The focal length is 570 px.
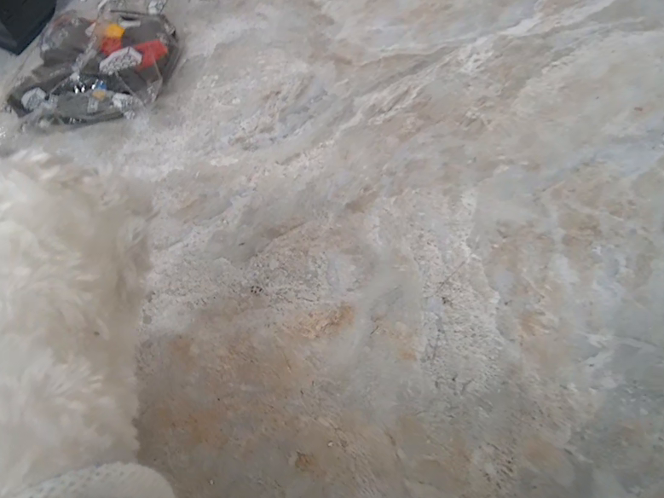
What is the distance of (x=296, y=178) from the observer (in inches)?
12.22

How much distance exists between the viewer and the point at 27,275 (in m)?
0.157

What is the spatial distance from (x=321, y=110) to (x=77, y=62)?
6.62 inches

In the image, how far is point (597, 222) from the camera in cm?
25.6

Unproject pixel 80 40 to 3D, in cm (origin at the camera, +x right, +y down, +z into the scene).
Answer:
(-17.2, -12.9, 38.9)

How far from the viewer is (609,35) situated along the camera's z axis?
0.311 metres

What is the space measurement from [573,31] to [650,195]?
10.2 cm

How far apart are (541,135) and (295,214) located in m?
0.122

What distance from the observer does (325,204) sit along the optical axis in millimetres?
296

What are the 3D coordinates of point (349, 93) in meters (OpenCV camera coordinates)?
(0.007, -0.078, 0.334)

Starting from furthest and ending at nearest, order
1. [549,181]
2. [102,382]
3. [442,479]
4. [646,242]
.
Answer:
[549,181] > [646,242] > [442,479] > [102,382]

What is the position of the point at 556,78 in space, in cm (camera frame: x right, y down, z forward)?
(10.7, -7.5, 30.4)

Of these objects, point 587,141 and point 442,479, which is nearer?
point 442,479

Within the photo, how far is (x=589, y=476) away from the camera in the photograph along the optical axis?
0.203 m

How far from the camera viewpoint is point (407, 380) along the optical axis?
23.6 cm

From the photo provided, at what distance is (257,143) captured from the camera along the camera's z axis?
33.1 cm

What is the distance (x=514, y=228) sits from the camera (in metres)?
0.263

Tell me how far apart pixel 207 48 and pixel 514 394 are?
287mm

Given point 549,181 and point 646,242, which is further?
point 549,181

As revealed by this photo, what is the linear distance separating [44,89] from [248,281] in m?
0.195

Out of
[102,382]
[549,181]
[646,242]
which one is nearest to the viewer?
[102,382]

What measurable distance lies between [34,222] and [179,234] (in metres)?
0.141

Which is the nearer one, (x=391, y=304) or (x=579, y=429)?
(x=579, y=429)
